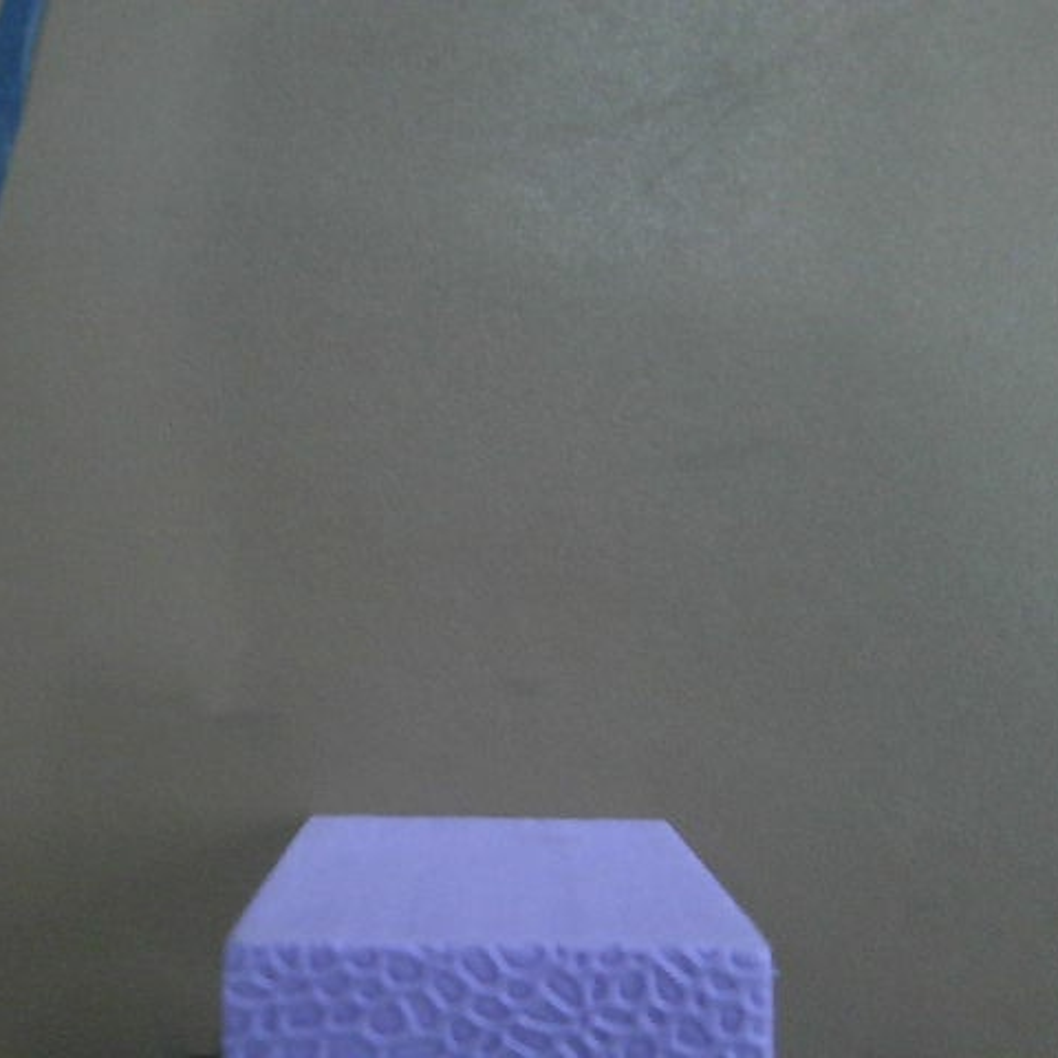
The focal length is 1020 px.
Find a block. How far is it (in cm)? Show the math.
Location: (402, 935)
Edges: (230, 936), (761, 936)
Span in the image = 761 - 230 = 531 px
True span ≈ 6.0 cm
Depth = focal length * true span / span in the image = 1020 * 6.0 / 531 = 11.5 cm
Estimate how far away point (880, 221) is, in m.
0.177
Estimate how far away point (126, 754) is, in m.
0.175
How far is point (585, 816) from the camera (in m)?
0.173
